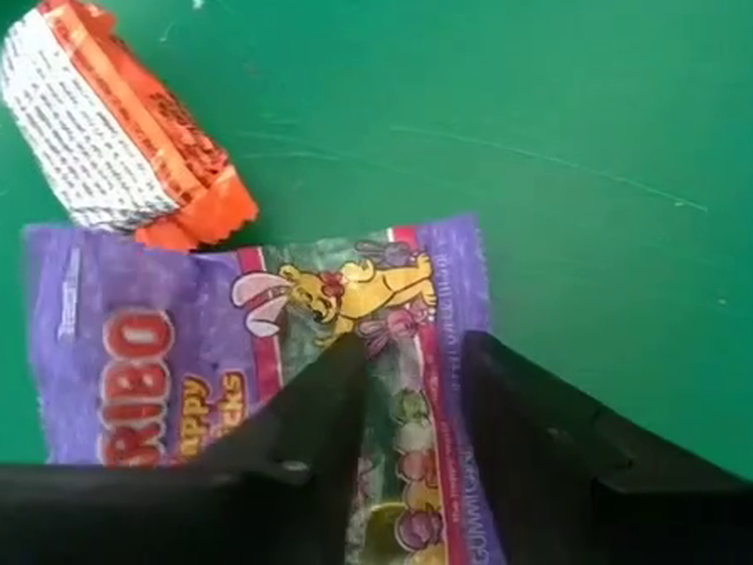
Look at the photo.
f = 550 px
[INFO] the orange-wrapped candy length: 5.3 centimeters
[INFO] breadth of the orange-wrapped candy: 2.8 centimeters
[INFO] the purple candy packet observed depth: 10.2 centimeters
